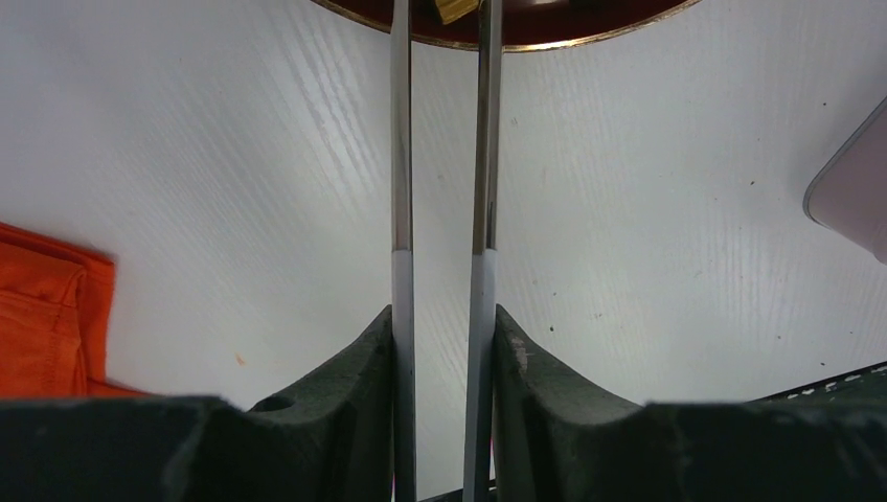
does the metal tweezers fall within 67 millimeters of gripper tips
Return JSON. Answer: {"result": true}
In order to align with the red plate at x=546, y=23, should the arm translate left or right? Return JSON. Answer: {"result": "right"}
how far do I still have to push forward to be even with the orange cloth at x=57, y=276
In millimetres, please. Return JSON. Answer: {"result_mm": 44}
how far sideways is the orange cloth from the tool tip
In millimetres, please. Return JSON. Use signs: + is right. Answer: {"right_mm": -179}
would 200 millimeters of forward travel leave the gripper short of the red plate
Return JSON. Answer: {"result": false}
